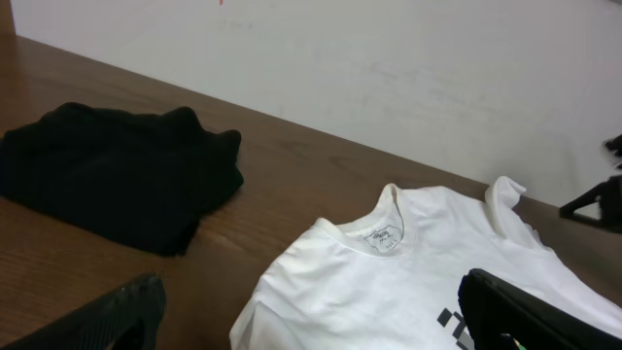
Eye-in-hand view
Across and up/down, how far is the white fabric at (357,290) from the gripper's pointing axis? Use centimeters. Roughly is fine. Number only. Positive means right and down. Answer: 4, 17
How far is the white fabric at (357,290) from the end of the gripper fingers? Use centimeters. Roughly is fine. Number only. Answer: 23
